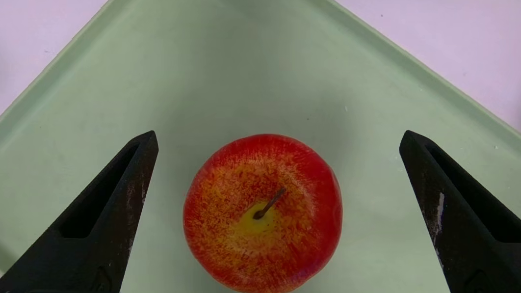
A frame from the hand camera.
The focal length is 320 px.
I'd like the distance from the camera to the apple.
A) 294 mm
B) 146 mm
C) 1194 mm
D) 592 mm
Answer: B
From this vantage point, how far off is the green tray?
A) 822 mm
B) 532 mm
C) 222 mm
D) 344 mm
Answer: C
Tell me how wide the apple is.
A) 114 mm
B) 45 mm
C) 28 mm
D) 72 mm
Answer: D
